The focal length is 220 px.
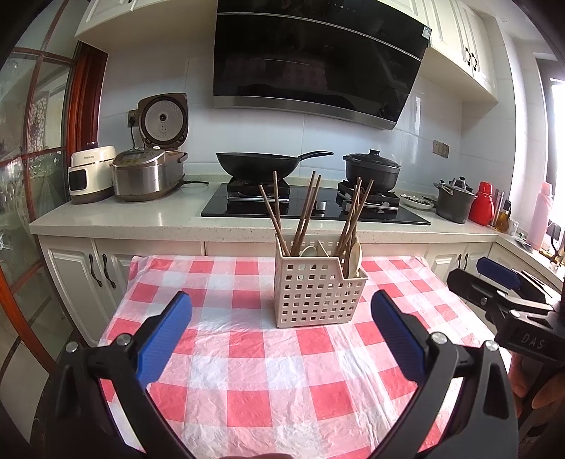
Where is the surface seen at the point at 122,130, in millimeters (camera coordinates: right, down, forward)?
(-852, -544, 841)

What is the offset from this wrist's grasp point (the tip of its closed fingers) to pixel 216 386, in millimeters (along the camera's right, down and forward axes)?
(-88, 176, 104)

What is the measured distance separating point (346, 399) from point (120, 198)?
0.940m

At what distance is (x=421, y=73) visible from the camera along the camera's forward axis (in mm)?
856

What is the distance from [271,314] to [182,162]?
70.2cm

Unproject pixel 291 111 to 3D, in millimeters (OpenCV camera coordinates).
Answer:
(46, -587, 941)

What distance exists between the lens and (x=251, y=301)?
0.413 meters

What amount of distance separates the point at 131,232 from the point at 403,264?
0.783m

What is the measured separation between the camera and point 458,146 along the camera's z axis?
3.655ft

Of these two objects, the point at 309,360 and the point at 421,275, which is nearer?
the point at 309,360

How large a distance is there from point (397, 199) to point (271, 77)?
71.9 cm

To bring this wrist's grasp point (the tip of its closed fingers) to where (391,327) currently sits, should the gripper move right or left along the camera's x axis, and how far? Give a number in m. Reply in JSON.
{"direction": "right", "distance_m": 0.053}

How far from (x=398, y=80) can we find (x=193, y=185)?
1.073m

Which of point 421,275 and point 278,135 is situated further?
point 278,135

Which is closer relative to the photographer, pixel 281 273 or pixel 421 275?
pixel 281 273

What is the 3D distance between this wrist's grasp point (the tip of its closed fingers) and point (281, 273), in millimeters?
175

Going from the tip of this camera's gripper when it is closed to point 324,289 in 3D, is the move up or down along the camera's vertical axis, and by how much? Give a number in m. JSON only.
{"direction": "down", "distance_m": 0.054}

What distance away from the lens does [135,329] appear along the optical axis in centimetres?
29.2

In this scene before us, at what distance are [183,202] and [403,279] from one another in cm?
71.9

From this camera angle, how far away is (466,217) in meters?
0.761

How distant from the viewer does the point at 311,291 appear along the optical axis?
0.324 metres

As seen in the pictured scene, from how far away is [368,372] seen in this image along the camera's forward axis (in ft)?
0.870

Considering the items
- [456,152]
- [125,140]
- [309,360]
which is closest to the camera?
[309,360]

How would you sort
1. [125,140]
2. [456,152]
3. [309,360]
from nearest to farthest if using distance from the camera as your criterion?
[309,360], [125,140], [456,152]

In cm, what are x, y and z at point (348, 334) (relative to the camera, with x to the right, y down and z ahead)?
(11.7, 18.1, 34.4)

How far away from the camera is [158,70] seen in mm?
745

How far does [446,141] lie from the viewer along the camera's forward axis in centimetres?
109.2
